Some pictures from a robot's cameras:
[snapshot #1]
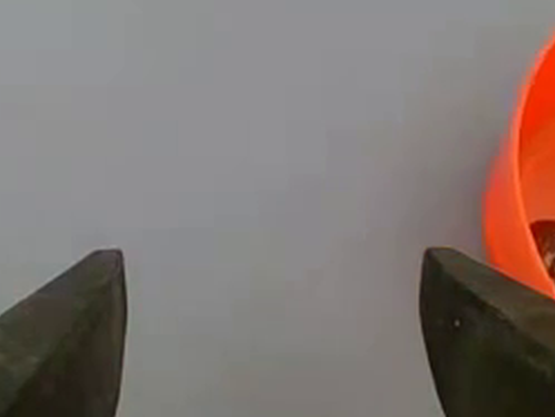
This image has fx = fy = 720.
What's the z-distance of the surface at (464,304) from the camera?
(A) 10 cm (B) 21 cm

A

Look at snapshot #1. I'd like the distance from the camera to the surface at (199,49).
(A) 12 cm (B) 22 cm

B

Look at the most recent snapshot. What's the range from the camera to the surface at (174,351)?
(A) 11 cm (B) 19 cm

B

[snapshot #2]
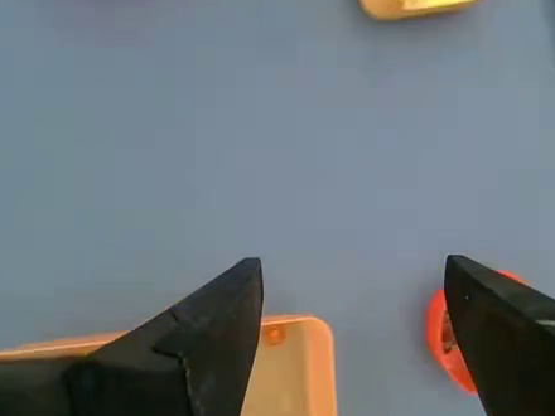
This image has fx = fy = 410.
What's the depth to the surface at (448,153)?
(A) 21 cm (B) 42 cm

B

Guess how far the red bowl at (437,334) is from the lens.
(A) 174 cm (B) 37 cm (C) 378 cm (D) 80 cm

B

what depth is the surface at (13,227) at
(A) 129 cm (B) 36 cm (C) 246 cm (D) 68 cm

B

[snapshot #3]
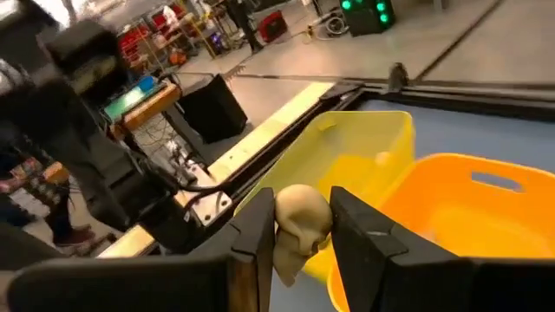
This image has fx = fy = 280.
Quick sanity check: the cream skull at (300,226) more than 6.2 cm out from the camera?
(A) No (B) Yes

B

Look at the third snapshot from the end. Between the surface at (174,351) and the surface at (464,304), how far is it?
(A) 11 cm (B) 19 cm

A

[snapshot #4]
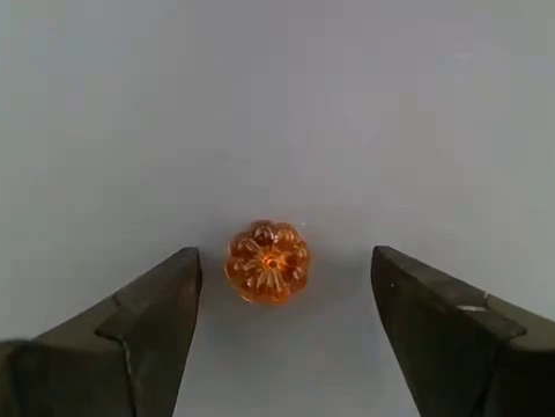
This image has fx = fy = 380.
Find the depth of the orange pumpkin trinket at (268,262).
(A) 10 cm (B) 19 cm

A

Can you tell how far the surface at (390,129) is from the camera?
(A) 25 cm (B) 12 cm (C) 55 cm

B

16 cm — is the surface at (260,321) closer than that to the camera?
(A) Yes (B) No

A

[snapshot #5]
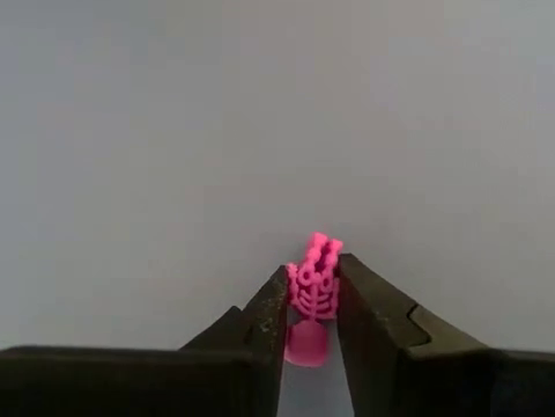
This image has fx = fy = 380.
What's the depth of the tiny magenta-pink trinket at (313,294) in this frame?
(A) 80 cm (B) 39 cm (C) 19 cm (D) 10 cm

D

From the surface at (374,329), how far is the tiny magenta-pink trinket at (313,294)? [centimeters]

3 cm

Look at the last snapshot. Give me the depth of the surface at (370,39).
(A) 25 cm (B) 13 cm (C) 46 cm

B

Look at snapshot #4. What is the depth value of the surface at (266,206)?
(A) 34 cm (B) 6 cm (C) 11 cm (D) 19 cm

C

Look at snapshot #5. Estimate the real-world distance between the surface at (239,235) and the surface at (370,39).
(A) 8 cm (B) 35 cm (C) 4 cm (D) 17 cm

A

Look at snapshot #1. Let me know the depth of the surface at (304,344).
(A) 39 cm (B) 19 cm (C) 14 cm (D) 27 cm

B

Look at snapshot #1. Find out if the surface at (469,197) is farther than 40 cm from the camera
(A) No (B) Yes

A

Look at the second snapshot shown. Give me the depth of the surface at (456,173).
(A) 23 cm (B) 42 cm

B

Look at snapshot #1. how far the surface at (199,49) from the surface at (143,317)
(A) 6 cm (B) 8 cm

B

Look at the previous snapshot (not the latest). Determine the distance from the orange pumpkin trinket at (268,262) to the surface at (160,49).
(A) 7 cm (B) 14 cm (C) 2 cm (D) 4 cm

A

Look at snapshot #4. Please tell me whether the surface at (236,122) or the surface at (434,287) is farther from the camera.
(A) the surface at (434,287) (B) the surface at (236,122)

B

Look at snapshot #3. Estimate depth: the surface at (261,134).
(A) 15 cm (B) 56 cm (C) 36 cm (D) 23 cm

B

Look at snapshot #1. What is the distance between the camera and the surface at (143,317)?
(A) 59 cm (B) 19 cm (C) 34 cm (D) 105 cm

B

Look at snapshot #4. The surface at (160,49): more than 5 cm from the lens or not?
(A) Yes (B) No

A

